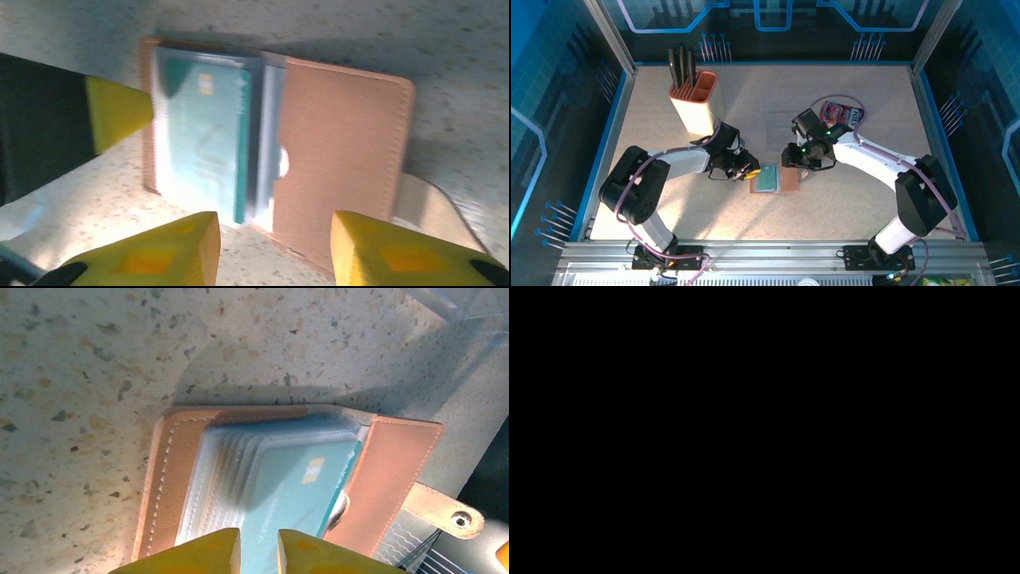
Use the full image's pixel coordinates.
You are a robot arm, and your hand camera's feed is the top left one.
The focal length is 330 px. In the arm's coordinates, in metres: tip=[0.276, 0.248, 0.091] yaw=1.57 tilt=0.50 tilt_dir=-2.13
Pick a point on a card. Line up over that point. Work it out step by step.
Card: pixel (206, 137)
Going straight down, the gripper lands at: (332, 156)
Offset right in the image ≈ -0.071 m
Offset up in the image ≈ 0.001 m
Image right, in the arm's axes = (cos(yaw), sin(yaw)) = (cos(1.57), sin(1.57)) = (0.001, 1.000)
Image up, in the arm's axes = (-sin(yaw), cos(yaw)) = (-1.000, 0.001)
Move = offset right * image right + offset up * image up = -0.071 * (0.001, 1.000) + 0.001 * (-1.000, 0.001) = (-0.001, -0.071) m
Target = tip + move = (0.276, 0.248) + (-0.001, -0.071) = (0.275, 0.177) m
Distance to move = sqrt((-0.001)^2 + (-0.071)^2) = 0.071 m
Lined up already (within 0.02 m)? 0.071 >= 0.02, so no
